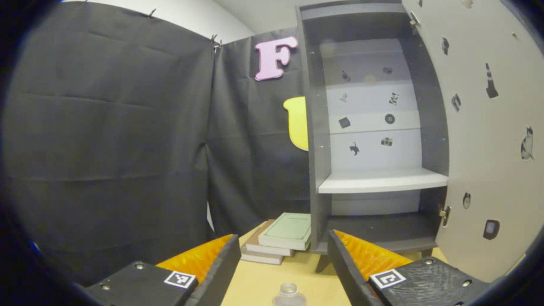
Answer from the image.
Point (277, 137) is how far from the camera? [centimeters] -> The depth is 103.2 cm.
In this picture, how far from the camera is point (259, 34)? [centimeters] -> Looks like 111.9 cm.
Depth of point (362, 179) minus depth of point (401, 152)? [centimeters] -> Looks like -10.6 cm.
